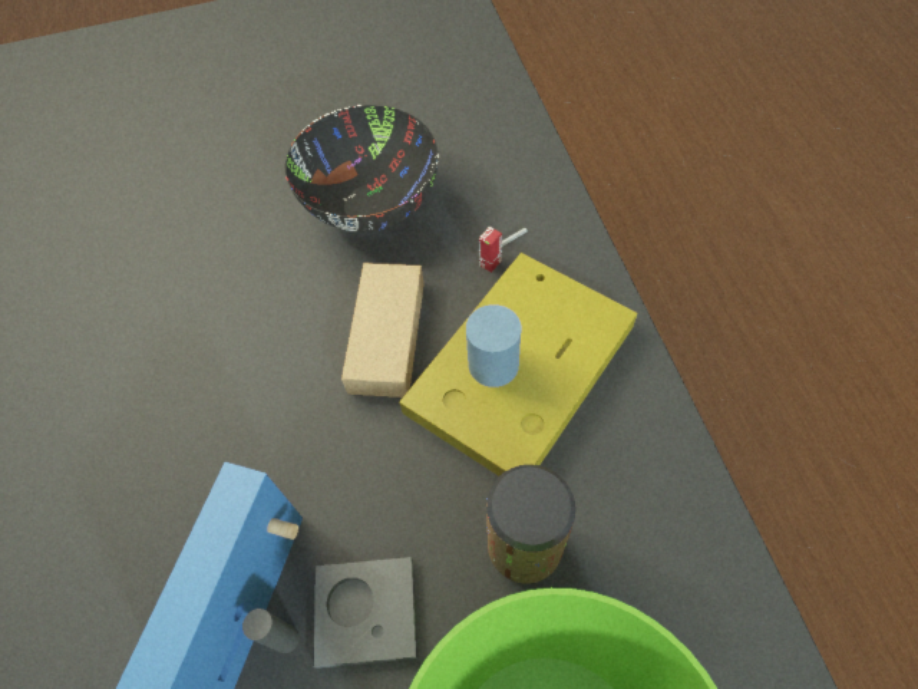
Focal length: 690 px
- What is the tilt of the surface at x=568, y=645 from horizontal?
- 75 degrees
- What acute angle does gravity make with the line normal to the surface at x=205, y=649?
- 90 degrees
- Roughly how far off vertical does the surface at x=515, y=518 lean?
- 90 degrees
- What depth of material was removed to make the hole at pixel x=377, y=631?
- 0.5 cm
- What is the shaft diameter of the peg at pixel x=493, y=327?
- 5.0 cm
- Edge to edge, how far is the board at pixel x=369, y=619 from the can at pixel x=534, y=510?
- 6.7 cm
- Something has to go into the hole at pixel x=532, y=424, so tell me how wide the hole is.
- 2.2 cm
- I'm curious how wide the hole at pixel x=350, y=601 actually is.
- 4.0 cm
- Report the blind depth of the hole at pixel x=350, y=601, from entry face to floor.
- 1.0 cm
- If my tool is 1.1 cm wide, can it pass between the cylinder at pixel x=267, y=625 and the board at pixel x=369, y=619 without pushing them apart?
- Yes
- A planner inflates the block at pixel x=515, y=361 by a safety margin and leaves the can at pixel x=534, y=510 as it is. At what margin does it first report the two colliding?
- 1.7 cm
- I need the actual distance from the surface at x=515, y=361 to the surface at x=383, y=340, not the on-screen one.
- 13.7 cm
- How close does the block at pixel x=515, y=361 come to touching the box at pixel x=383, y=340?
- 0.5 cm
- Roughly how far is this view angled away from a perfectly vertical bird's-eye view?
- 30 degrees
